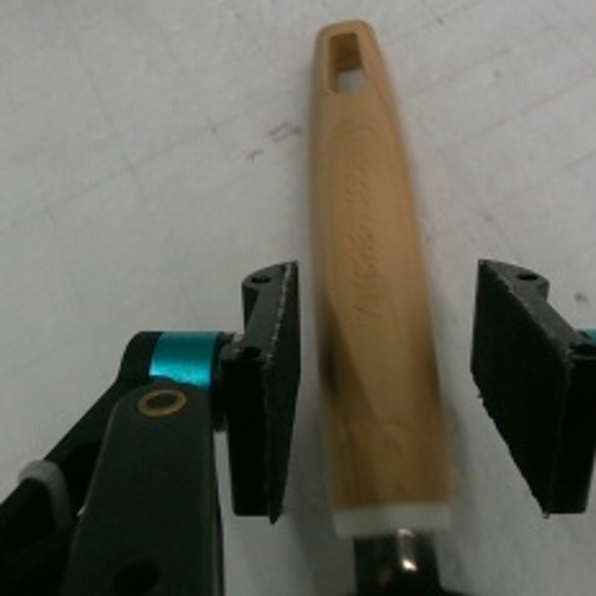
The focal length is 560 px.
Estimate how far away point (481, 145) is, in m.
0.140
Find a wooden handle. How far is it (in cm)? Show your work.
Position in the image: (371, 222)
Endpoints: (317, 296), (427, 285)
Apparent size = sqrt((427 - 317)^2 + (296 - 285)^2) = 111 px
Physical size: about 1.8 cm
Distance from the camera = focal length * physical size / apparent size = 560 * 1.8 / 111 = 9.1 cm
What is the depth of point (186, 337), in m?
0.079
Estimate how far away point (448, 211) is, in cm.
13.4
